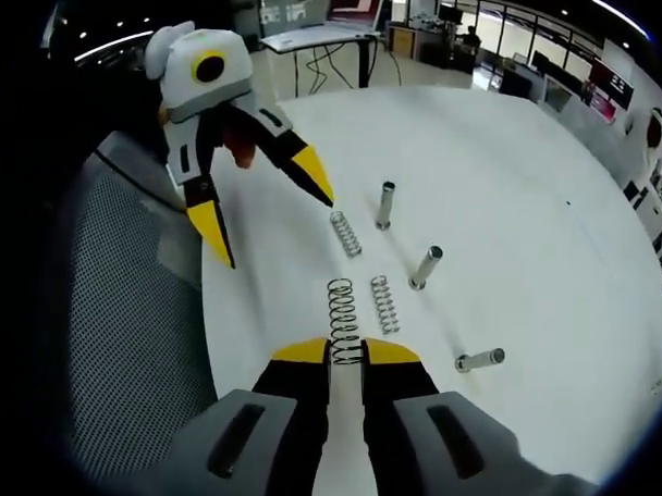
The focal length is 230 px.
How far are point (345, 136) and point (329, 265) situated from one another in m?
0.239

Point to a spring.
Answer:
(346,310)

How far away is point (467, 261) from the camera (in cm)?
21.4

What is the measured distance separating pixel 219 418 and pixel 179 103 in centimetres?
18.2

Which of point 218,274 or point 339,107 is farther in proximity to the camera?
point 339,107

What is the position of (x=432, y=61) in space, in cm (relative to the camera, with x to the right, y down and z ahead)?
(199.3, -368.5, 310.2)

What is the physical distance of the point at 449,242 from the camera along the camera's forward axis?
22.9 centimetres

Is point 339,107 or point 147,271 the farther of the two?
point 339,107

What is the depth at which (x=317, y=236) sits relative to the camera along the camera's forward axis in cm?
24.5

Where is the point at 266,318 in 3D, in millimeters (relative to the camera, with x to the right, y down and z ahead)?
(-60, 65, 200)

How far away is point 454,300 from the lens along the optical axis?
0.194 metres

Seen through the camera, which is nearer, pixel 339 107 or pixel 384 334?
pixel 384 334

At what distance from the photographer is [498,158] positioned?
313mm

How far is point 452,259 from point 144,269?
1.056ft

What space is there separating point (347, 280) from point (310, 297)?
0.038 metres

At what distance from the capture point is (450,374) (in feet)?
0.516

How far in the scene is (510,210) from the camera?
0.814 feet

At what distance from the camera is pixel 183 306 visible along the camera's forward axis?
8.33 inches
